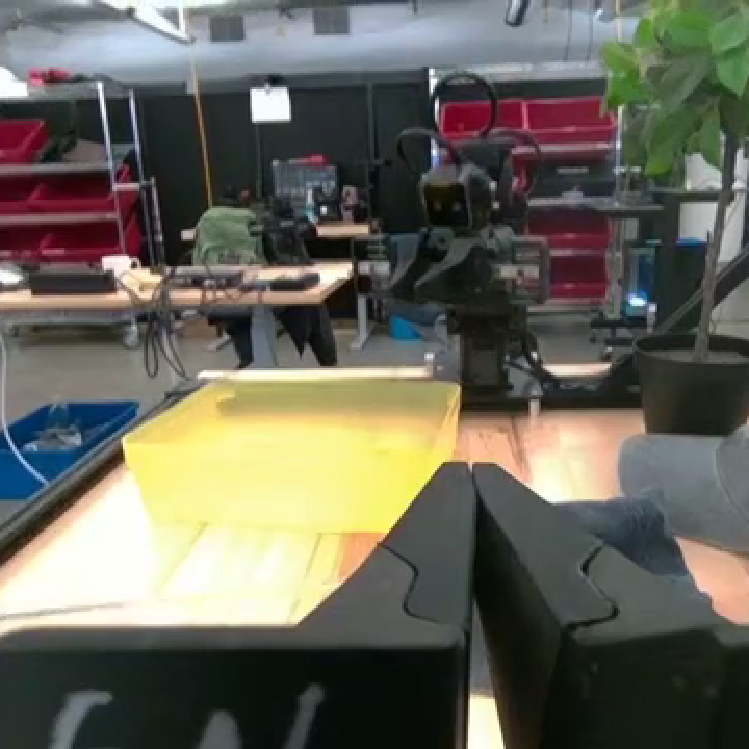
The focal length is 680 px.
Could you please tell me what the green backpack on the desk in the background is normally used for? It is normally used for carrying personal belongings on a person's back.
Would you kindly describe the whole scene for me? A black gripper is in the foreground, facing a translucent yellow bin on a light wooden tabletop, with a grey cap, some dark blue fabric and a potted plant to the right. Another black robotic arm stands at the far side of the table. Behind it are desks with cables and equipment, and metal shelves holding red bins.
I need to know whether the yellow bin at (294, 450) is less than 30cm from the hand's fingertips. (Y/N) N
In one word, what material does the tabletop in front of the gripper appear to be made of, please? Wood
